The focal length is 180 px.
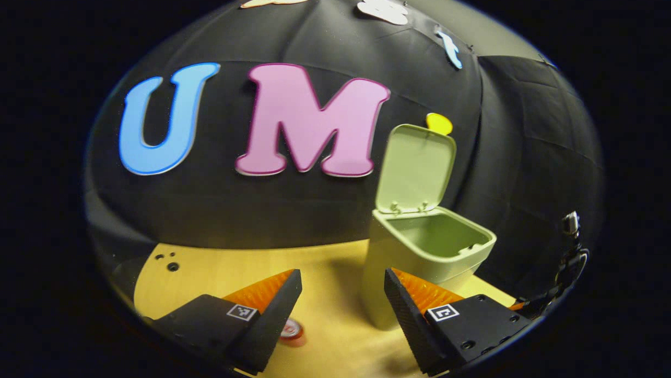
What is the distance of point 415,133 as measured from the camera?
0.28 m

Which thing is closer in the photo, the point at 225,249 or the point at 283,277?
the point at 283,277

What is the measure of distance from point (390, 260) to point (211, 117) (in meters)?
0.46

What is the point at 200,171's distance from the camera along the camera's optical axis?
1.061 ft

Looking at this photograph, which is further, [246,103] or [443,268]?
[246,103]

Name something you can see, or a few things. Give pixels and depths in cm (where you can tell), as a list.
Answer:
- pop can (292,330)
- wooden desktop (328,266): 49.6 cm

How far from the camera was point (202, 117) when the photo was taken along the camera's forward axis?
0.27 metres

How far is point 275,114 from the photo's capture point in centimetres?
33.1

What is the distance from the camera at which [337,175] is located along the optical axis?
0.44m

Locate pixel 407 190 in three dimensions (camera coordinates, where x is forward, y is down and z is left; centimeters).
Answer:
(31.7, 0.2, -14.0)

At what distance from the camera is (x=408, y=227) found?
1.097 feet

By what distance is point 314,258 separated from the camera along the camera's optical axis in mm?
529

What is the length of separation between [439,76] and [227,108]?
60.4 centimetres

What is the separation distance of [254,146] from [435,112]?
1.703 feet

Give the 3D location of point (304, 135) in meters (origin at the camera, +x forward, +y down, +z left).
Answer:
(0.372, -0.135, 0.069)

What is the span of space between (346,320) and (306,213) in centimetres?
33.6

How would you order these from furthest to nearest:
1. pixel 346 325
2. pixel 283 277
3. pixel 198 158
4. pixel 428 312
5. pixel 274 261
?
pixel 274 261 → pixel 198 158 → pixel 346 325 → pixel 283 277 → pixel 428 312

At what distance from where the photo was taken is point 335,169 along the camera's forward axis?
431 mm
